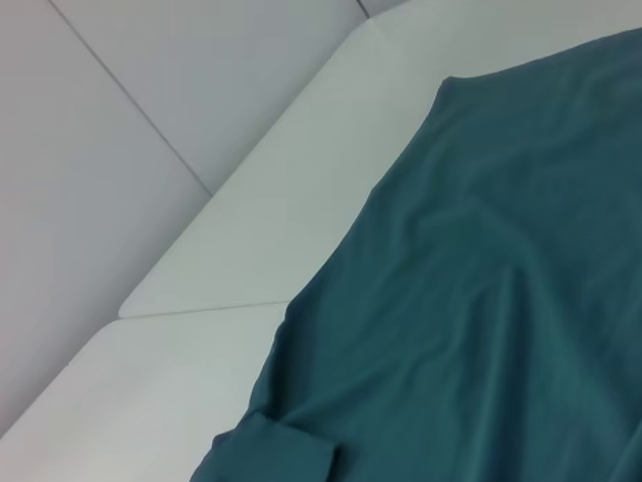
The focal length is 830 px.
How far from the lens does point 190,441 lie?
0.608 metres

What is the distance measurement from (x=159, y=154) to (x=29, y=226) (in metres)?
0.187

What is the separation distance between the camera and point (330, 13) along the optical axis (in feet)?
3.983

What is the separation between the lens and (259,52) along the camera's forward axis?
3.722ft

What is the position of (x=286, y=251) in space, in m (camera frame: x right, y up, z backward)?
(-0.032, -0.010, -0.767)

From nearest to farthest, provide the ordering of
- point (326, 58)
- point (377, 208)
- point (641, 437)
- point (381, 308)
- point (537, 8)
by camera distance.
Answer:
point (641, 437) < point (381, 308) < point (377, 208) < point (537, 8) < point (326, 58)

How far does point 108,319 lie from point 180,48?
1.152 feet

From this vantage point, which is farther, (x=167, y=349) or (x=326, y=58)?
(x=326, y=58)

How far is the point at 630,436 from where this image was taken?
0.360 meters

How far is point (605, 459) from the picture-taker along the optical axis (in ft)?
1.177

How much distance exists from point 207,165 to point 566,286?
682mm

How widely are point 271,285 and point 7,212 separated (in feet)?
1.147

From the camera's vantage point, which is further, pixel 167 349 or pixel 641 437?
pixel 167 349

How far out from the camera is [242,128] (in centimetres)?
111.5

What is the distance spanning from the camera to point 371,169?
0.787 meters

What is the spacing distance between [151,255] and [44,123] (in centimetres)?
19.5

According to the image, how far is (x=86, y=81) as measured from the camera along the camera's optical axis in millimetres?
975

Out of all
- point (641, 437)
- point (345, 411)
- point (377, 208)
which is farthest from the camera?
point (377, 208)

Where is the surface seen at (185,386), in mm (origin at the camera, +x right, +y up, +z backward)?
(-111, -120, -682)

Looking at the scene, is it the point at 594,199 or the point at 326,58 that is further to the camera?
the point at 326,58

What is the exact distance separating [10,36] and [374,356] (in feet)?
2.007

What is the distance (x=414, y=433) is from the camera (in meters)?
0.454

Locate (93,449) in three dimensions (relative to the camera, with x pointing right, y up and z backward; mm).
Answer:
(-190, -175, -699)
